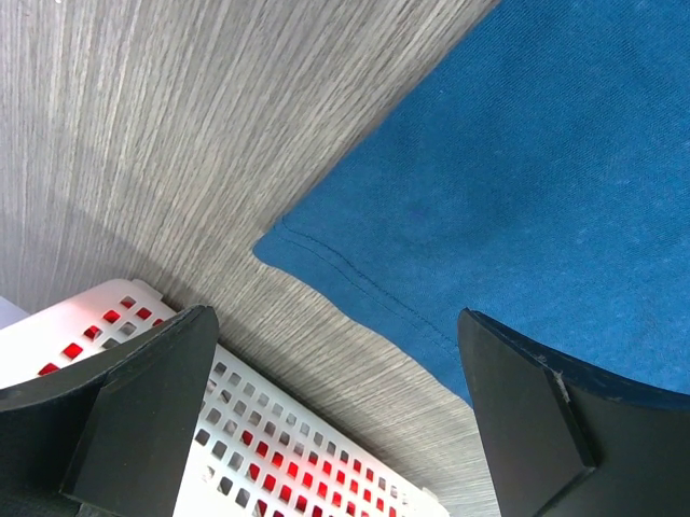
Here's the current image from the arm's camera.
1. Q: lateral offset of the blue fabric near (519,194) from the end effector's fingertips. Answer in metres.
0.062 metres to the right to line up with the blue fabric near (519,194).
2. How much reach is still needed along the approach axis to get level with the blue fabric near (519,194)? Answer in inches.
It's 1.1 inches.
